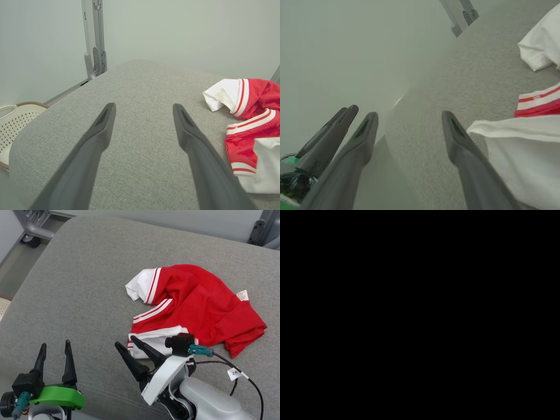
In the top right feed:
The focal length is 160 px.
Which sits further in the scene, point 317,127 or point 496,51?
point 317,127

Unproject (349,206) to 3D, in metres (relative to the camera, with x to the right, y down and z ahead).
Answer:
(-0.028, 0.040, 0.061)

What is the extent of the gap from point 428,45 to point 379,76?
312 mm

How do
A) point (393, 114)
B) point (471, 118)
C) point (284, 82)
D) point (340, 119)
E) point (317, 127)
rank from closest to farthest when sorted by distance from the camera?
point (340, 119), point (471, 118), point (393, 114), point (284, 82), point (317, 127)

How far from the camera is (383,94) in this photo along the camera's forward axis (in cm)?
84.0

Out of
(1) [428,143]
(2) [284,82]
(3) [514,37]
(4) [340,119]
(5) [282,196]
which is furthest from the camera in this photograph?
(2) [284,82]

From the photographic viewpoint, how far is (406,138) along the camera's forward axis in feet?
1.072

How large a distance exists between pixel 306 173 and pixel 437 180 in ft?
0.524

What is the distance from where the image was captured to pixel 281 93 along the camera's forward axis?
63.5cm

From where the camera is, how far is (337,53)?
692 millimetres

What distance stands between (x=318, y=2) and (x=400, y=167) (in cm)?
72.2

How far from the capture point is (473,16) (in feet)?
2.993

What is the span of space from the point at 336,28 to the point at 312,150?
2.237 ft

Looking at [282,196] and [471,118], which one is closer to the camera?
[282,196]

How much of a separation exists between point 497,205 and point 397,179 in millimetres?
254

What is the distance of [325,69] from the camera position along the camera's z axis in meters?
0.688

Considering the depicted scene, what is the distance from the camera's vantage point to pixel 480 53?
350mm

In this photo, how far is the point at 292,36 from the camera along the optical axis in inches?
23.64

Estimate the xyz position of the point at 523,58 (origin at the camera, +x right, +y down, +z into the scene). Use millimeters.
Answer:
(147, -67, 245)

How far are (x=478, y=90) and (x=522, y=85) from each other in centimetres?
6.4

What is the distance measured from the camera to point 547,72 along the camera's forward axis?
0.220m

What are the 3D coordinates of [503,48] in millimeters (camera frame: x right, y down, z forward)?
(153, -103, 311)
